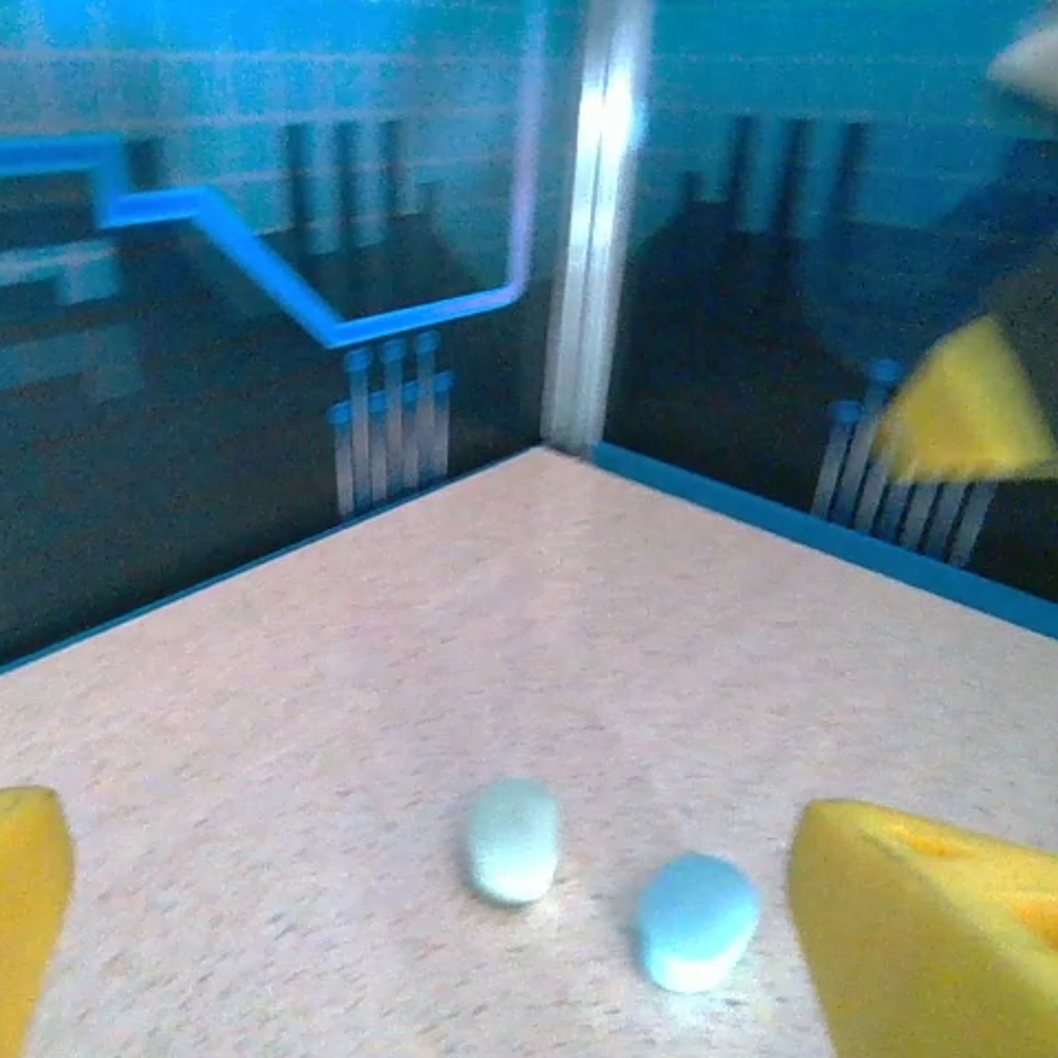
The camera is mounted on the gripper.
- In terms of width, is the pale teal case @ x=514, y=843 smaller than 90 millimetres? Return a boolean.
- True
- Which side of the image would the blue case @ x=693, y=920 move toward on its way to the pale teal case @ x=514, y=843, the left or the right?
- Left.
